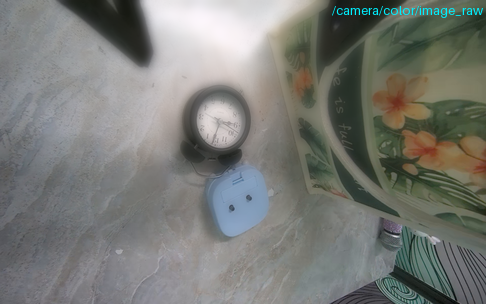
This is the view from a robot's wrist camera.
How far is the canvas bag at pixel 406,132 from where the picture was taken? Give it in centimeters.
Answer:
About 16.4 cm from the camera.
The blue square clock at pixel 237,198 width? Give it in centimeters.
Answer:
Something like 9.1 cm.
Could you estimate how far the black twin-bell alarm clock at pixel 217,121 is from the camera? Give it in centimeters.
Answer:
22.8 cm.
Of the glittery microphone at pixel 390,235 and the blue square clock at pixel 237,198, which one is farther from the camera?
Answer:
The glittery microphone, it's more distant.
